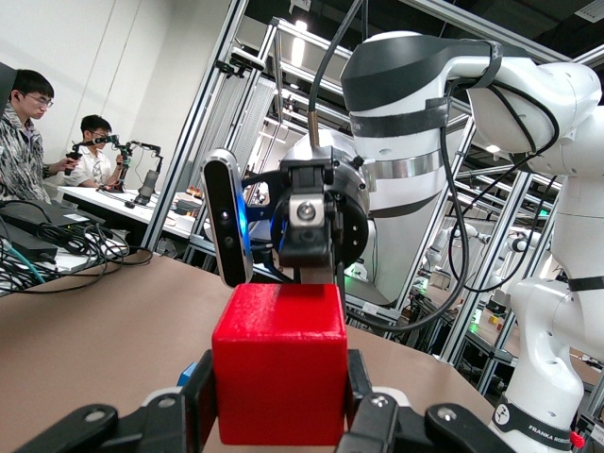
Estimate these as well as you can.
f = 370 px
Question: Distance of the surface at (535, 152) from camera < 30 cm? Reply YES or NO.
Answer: NO

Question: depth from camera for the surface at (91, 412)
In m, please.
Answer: About 0.106 m.

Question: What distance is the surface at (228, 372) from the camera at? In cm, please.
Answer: Maybe 13.4 cm.

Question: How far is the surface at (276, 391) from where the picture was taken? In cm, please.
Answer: I'd estimate 13.6 cm.

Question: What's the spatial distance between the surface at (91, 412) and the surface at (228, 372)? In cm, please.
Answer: It's about 4.5 cm.

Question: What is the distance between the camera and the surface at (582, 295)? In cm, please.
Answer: 60.1 cm or so.

